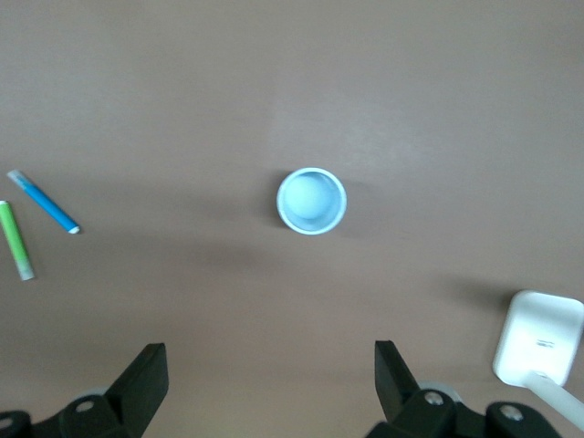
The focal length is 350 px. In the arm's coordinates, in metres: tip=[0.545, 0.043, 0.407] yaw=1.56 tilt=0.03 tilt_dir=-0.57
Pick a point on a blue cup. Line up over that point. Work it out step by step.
Blue cup: pixel (311, 200)
Where the gripper would land: (288, 222)
Error right in the image: about 0.037 m
Error up in the image: about 0.036 m
Image right, in the arm's axes = (cos(yaw), sin(yaw)) = (cos(1.56), sin(1.56)) = (0.011, 1.000)
Image up, in the arm's axes = (-sin(yaw), cos(yaw)) = (-1.000, 0.011)
Move = error right * image right + error up * image up = 0.037 * (0.011, 1.000) + 0.036 * (-1.000, 0.011) = (-0.036, 0.037) m
Goal = tip + move = (0.545, 0.043) + (-0.036, 0.037) = (0.509, 0.080) m
Distance to move = sqrt((-0.036)^2 + 0.037^2) = 0.052 m
Lined up already (within 0.02 m)? 0.052 >= 0.02, so no
